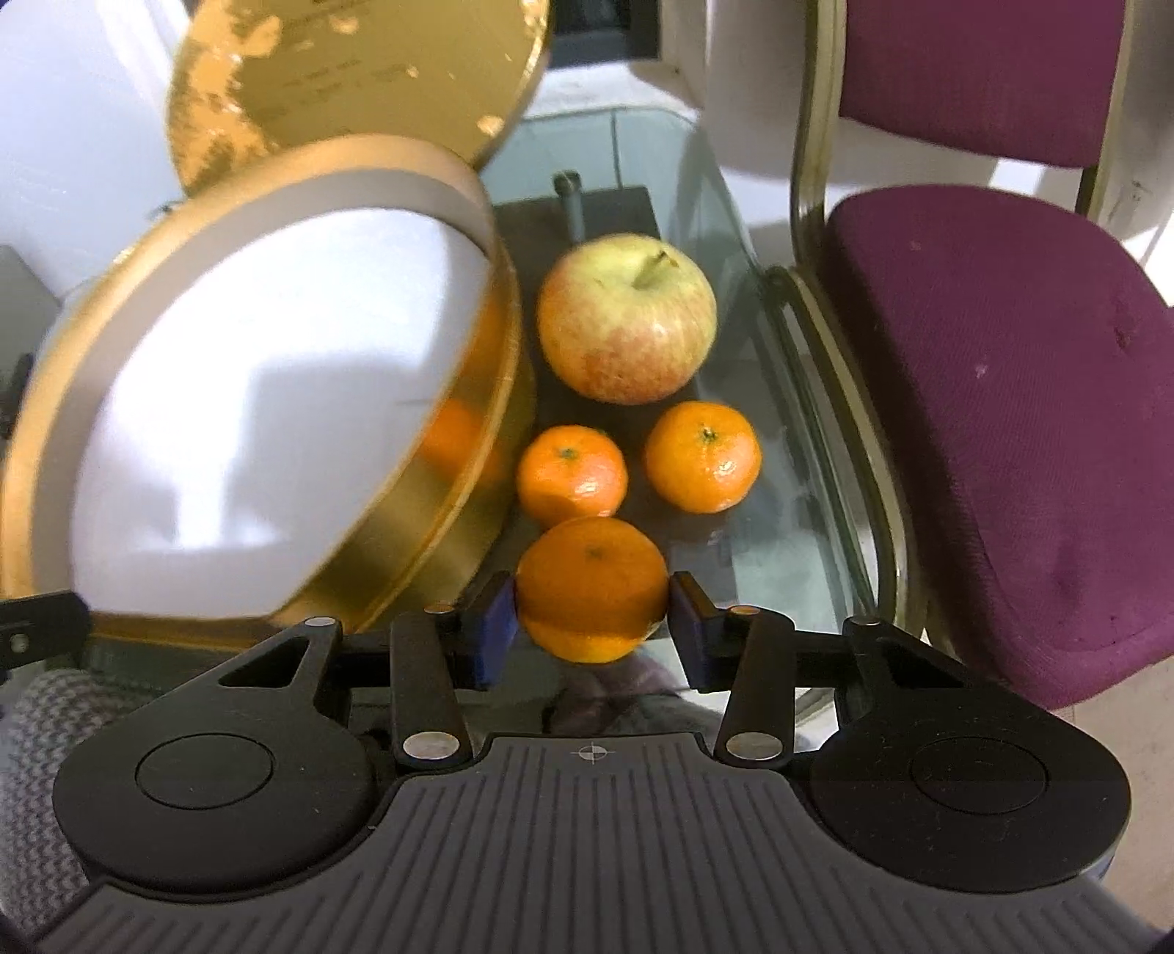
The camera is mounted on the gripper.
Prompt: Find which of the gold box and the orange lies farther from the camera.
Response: The gold box

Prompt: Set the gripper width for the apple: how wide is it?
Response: 79 millimetres

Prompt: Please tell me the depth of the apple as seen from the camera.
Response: 213 millimetres

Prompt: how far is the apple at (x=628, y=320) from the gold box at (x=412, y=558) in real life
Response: 123 millimetres

